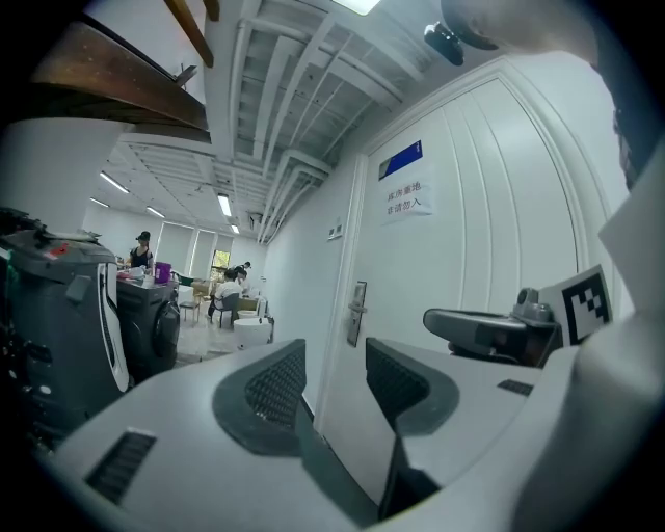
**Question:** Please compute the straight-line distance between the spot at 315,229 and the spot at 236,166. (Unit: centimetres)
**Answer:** 130.1

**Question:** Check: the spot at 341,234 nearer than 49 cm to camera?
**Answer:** nope

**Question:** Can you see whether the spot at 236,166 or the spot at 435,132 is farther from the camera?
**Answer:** spot at 236,166

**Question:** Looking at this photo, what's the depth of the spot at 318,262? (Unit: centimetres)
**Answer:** 131.4

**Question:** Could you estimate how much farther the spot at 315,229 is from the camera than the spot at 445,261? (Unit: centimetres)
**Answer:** 109.2

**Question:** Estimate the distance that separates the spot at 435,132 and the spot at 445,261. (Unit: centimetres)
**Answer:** 58.5

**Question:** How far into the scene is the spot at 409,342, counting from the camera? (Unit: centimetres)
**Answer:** 49.3

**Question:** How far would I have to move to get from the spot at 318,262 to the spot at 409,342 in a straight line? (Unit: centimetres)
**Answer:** 96.1

